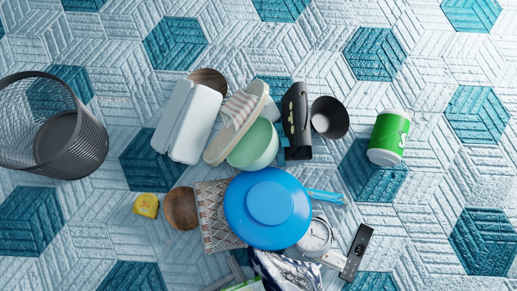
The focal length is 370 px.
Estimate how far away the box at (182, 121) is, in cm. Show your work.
Edge pixels: (205, 85), (173, 160)
Real size across the line of sight ≈ 21.6 cm
Apparent size = sqrt((205 - 173)^2 + (160 - 85)^2) = 82 px
Depth = focal length * real size / apparent size = 370 * 21.6 / 82 = 97.5 cm
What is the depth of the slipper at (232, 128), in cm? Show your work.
Edge pixels: (264, 82), (203, 159)
Real size across the line of sight ≈ 25.7 cm
Apparent size = sqrt((264 - 203)^2 + (159 - 82)^2) = 98 px
Depth = focal length * real size / apparent size = 370 * 25.7 / 98 = 97.0 cm
